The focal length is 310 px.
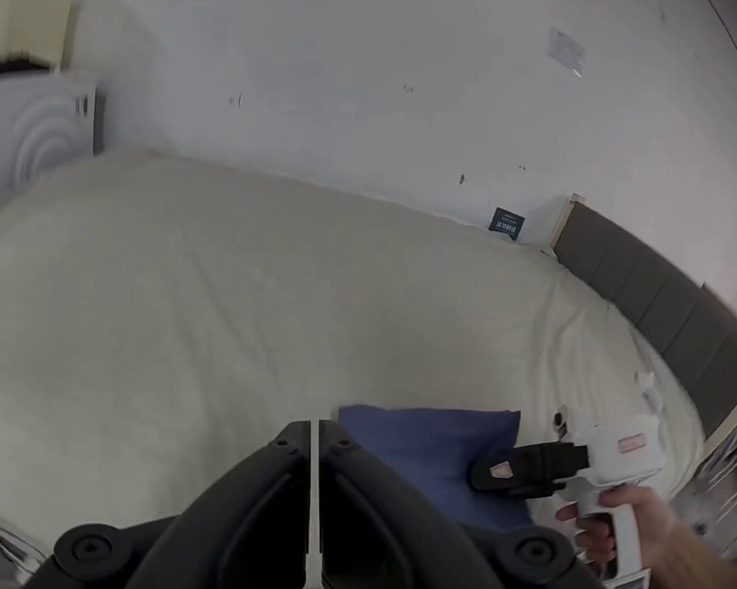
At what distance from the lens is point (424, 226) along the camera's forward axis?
1.010 m

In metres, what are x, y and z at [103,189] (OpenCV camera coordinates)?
(-0.634, -0.260, 0.539)

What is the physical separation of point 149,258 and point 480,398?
546 mm

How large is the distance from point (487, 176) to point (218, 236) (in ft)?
3.869

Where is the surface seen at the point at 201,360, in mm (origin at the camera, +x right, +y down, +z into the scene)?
(-181, 75, 304)

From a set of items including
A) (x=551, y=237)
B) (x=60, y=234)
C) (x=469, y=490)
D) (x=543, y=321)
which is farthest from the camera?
(x=551, y=237)

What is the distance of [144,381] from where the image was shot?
0.829ft

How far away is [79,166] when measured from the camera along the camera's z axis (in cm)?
60.9

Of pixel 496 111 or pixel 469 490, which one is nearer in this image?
pixel 469 490

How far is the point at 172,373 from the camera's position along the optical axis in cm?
27.6

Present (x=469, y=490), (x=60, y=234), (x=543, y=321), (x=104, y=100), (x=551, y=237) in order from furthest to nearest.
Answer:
(x=551, y=237), (x=104, y=100), (x=543, y=321), (x=60, y=234), (x=469, y=490)

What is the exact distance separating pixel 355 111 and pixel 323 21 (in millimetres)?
392

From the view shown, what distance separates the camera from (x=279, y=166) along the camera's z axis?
1.147 metres

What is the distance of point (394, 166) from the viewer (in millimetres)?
1208

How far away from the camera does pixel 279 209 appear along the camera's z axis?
0.737 meters

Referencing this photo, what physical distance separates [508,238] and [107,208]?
147.0 cm

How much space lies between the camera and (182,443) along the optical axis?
0.734 feet

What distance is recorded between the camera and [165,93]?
89.9 cm

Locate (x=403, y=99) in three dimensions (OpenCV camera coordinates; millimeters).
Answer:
(162, -754, 1067)

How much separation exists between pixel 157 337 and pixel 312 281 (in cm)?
26.6

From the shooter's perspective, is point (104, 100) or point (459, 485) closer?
point (459, 485)

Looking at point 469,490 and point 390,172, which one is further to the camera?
point 390,172

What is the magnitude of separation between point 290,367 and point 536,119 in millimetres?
1464
